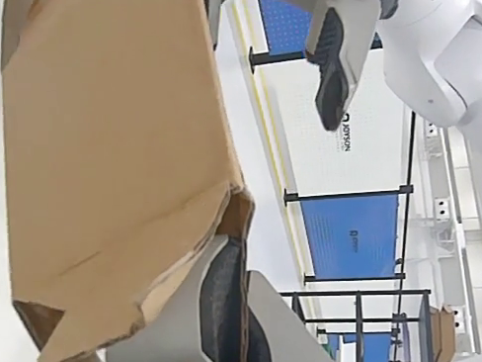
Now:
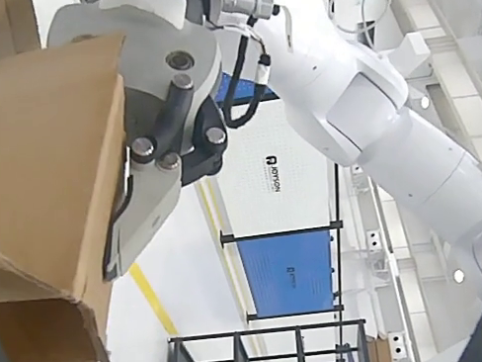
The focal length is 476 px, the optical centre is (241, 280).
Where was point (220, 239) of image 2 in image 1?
[284, 197]
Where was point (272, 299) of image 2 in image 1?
[331, 261]
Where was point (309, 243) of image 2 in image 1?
[375, 207]
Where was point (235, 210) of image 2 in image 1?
[302, 168]
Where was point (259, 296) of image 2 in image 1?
[318, 257]
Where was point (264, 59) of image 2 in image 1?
moved
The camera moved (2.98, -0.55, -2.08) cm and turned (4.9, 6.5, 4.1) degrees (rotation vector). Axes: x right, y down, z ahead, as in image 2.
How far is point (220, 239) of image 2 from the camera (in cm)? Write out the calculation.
Same point in image 1: (284, 197)
Lens distortion: small
Corrected for the turn = (284, 197) rotated by (-4.9, -6.5, -4.1) degrees = (225, 238)
Parallax in x = 225 - 220 = 5 px, too small to triangulate
Estimated depth ≈ 407.8 cm
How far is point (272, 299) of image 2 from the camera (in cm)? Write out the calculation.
Same point in image 1: (331, 261)
Lens distortion: small
Corrected for the turn = (331, 261) rotated by (-4.9, -6.5, -4.1) degrees = (276, 297)
Parallax in x = 276 - 272 = 4 px, too small to triangulate
Estimated depth ≈ 439.1 cm
